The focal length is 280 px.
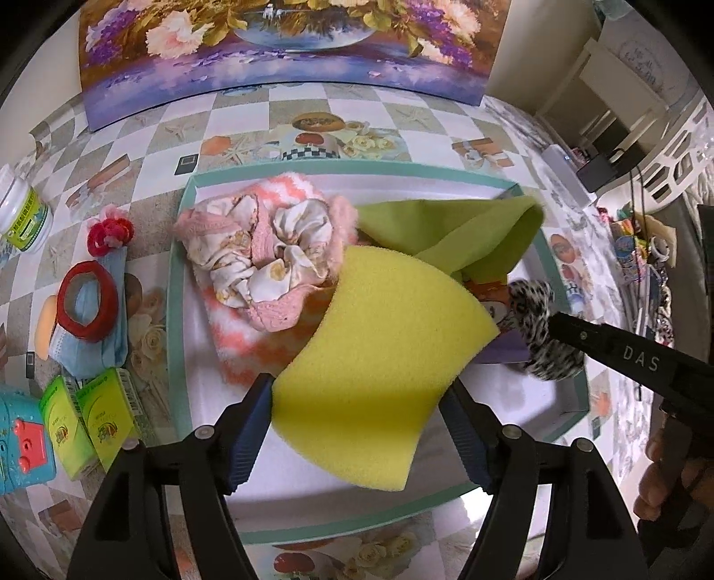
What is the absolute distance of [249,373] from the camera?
136 millimetres

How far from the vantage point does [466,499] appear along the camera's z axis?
150 mm

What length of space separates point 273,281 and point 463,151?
0.273 m

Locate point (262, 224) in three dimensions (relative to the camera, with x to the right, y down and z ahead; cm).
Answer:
(-4.5, -4.0, 12.3)

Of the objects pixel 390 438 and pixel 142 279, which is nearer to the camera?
pixel 390 438

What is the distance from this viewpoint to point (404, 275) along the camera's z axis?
114mm

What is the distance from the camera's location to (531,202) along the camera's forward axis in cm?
11.9

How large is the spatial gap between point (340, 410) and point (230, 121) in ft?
0.931

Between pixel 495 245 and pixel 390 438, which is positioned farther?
pixel 495 245

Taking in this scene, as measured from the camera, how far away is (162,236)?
0.165 meters

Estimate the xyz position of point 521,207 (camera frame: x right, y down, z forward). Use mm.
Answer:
(88, -52, 119)

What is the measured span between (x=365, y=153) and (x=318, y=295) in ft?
0.563

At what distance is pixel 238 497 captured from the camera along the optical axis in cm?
12.4

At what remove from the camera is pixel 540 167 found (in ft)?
1.003

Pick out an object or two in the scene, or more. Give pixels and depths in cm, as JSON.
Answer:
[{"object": "folded cloth", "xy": [467, 231], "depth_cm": 13.6}, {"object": "tray", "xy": [179, 286], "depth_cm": 13.7}, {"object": "sponge", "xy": [379, 352], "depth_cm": 10.7}]

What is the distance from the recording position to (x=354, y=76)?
262mm

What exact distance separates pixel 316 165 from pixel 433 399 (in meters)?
0.169

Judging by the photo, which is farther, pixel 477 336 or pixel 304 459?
pixel 304 459
